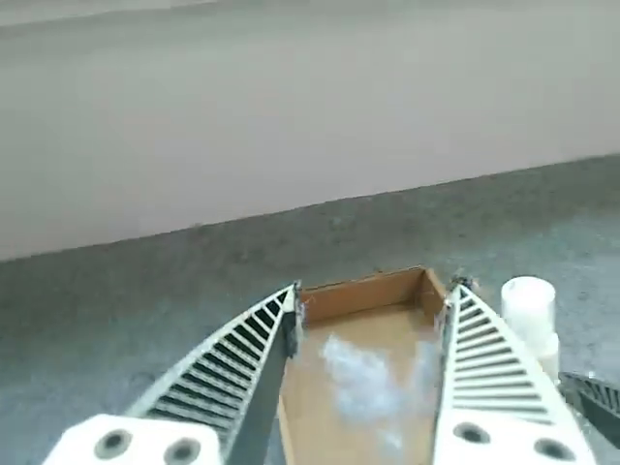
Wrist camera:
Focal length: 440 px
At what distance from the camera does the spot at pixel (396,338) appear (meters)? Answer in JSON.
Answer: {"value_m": 0.379}
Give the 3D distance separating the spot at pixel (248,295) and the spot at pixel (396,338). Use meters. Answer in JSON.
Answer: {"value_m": 0.146}
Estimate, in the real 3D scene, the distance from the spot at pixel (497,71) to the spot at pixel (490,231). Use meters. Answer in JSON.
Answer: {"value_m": 0.167}
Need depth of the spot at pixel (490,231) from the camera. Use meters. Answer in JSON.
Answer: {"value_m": 0.475}
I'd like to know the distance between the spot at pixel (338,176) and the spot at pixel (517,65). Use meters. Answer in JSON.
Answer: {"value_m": 0.218}
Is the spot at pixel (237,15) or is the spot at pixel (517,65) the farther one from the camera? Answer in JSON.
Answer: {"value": "spot at pixel (517,65)"}
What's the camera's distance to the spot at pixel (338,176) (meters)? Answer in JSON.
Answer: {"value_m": 0.504}
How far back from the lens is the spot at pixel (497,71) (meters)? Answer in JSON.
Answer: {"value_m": 0.456}
